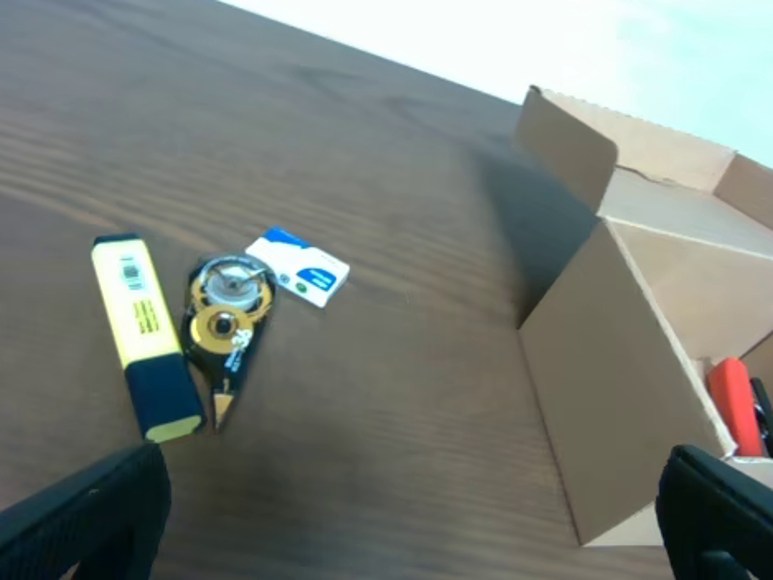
Compute the distance between the fingertips and the yellow highlighter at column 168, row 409. No need to be exact. Don't use digits.
sixteen centimetres
